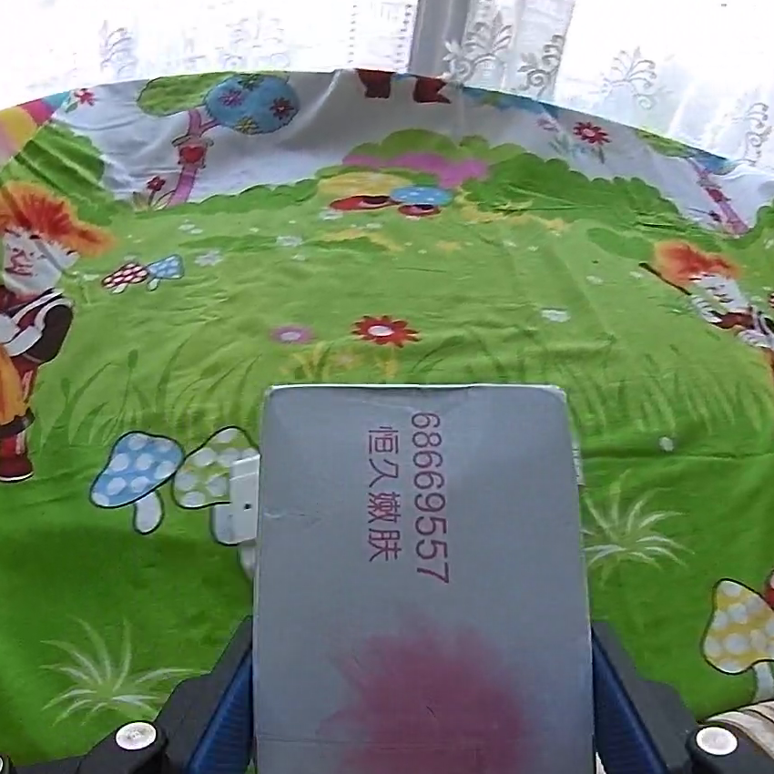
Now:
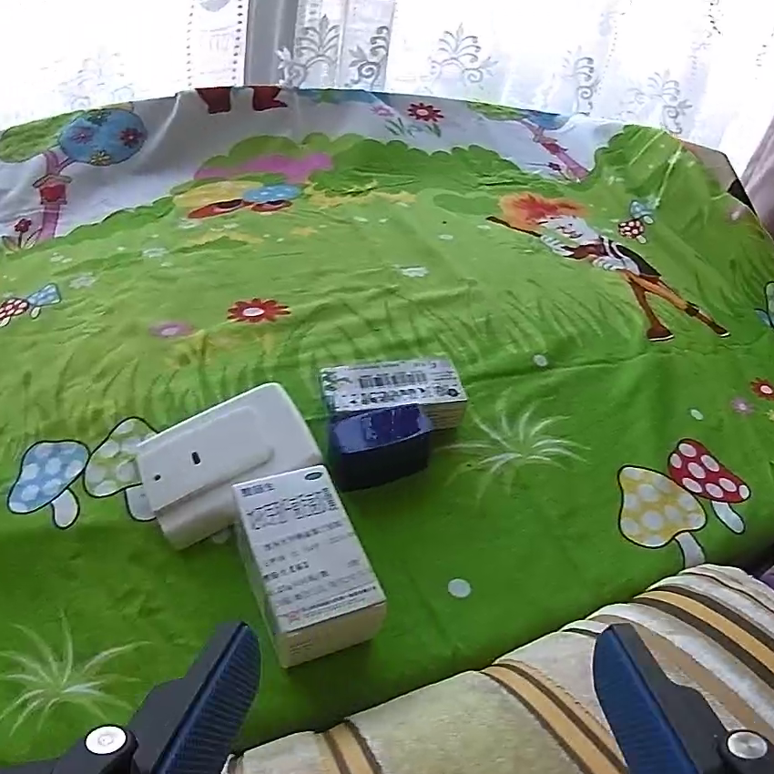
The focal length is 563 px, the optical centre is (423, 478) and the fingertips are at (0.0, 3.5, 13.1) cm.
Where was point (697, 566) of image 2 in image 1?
[763, 702]
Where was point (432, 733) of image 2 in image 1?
out of view
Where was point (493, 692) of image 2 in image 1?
out of view
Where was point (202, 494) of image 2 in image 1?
[290, 532]
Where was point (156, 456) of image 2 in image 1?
[250, 481]
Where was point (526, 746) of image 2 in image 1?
out of view
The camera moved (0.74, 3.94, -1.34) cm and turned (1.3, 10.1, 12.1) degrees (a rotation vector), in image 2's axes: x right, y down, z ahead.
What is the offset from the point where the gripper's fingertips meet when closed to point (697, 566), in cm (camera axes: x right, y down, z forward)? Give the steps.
Same point in image 1: (763, 702)
Lens distortion: too large to triangulate
Depth: about 27.4 cm
Right of the camera: about 14.7 cm
Down from the camera: about 4.7 cm
Offset = (right, down, depth) - fingertips = (14.7, 4.7, 27.4) - (0.0, 3.5, 13.1) = (14.7, 1.2, 14.3) cm
Between the fingers? no
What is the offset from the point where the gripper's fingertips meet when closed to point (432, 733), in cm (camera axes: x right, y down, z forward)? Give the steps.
Same point in image 1: out of view, so can't triangulate
Depth: about 17.1 cm
Right of the camera: about 0.3 cm
Down from the camera: about 8.3 cm
Offset = (right, down, depth) - fingertips = (0.3, 8.3, 17.1) - (0.0, 3.5, 13.1) = (0.3, 4.8, 4.0) cm
Between the fingers? no
